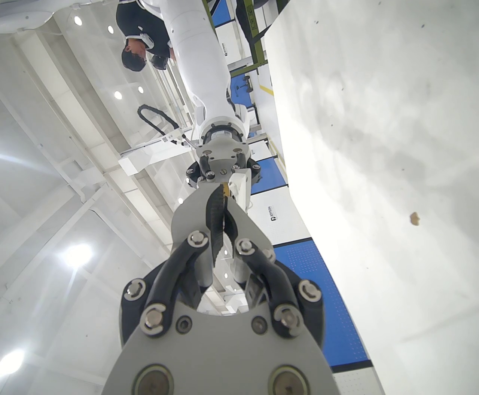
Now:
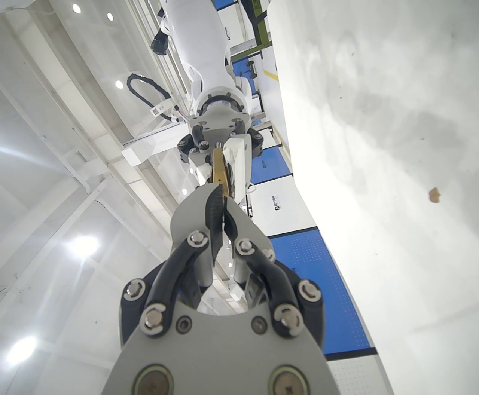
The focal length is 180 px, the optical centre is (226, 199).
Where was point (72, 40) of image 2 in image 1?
[72, 51]
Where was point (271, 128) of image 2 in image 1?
[266, 140]
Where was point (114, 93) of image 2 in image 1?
[112, 104]
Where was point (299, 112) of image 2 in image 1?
[293, 132]
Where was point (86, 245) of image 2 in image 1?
[79, 254]
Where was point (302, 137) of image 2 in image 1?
[296, 155]
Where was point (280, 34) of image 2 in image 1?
[276, 61]
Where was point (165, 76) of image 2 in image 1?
[164, 88]
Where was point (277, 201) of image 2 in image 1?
[273, 212]
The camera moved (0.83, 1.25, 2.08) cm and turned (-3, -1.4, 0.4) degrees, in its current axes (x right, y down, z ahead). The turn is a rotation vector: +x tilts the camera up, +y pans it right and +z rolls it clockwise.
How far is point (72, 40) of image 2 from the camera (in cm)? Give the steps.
Same point in image 1: (72, 51)
Lens distortion: too large to triangulate
Depth ~ 312.5 cm
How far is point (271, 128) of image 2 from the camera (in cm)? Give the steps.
Same point in image 1: (266, 140)
Lens distortion: small
With the camera's turn undone = (266, 140) rotated by (3, 1.4, -0.4) degrees = (271, 129)
Parallax in y = 129 - 128 = 1 px, too small to triangulate
Depth ~ 524.9 cm
